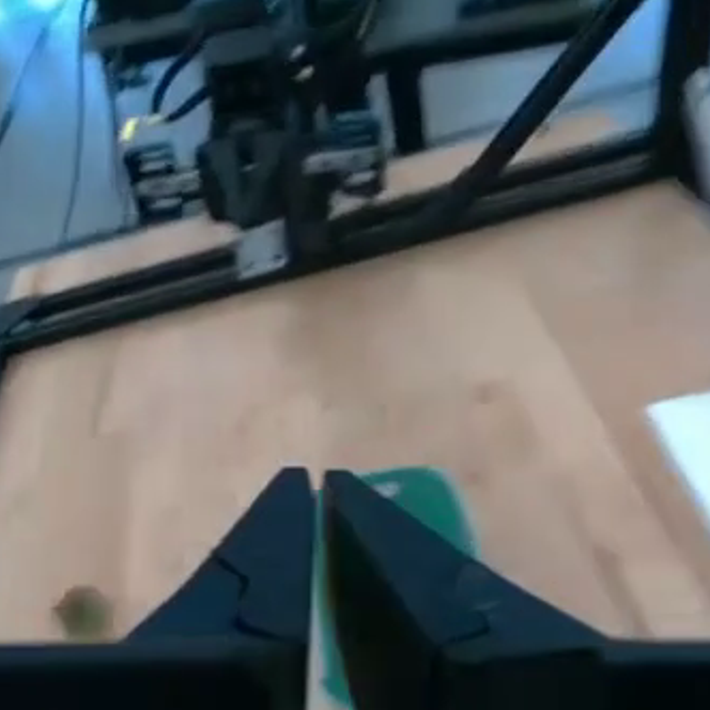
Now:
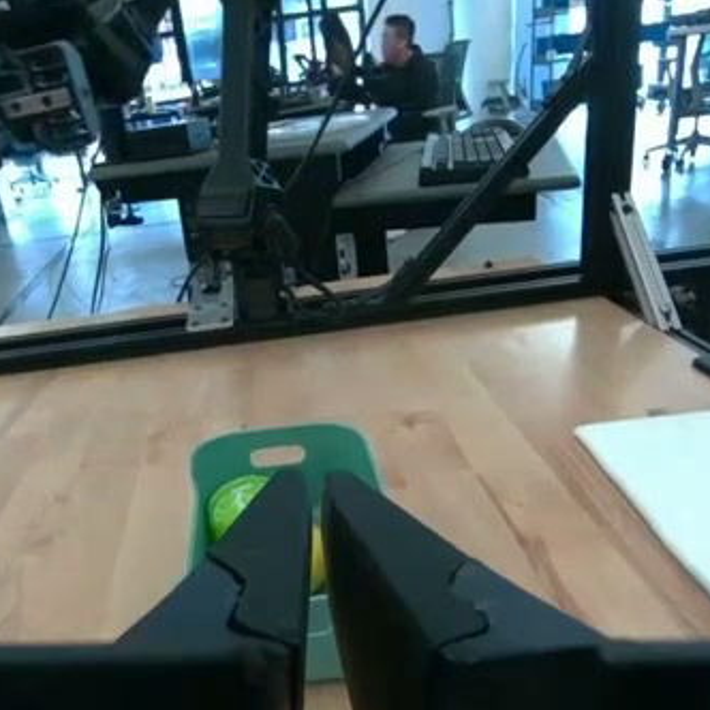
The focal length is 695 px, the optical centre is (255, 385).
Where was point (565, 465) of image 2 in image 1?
[638, 456]
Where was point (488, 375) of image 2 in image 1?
[556, 320]
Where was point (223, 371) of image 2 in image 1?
[288, 326]
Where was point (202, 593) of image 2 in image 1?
on the gripper
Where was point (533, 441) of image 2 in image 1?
[606, 421]
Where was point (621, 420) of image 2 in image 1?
[694, 394]
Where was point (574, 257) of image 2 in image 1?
[644, 121]
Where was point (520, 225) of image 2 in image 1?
hidden
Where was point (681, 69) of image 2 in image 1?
out of view
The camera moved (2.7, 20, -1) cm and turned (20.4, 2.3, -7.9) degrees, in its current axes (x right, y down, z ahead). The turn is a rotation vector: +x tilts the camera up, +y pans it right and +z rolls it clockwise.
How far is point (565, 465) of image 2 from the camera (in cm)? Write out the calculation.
Same point in image 1: (638, 456)
Lens distortion: small
Corrected for the turn = (638, 456) rotated by (-20.4, -2.3, 7.9) degrees = (614, 781)
Disparity in y = 781 - 465 = 316 px
Pixels from centre = 781 - 385 = 396 px
Depth = (focal length * move down - pixels from centre * move ahead) / disparity = (695 * 20 - 396 * (-1)) / 316 = (13900 - (-396)) / 316 = 14296 / 316 = 45.2 cm
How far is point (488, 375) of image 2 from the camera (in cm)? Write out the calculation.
Same point in image 1: (556, 320)
Lens distortion: small
Corrected for the turn = (556, 320) rotated by (-20.4, -2.3, 7.9) degrees = (524, 612)
Disparity in y = 612 - 375 = 237 px
Pixels from centre = 612 - 385 = 227 px
Depth = (focal length * move down - pixels from centre * move ahead) / disparity = (695 * 20 - 227 * (-1)) / 237 = (13900 - (-227)) / 237 = 14127 / 237 = 59.6 cm
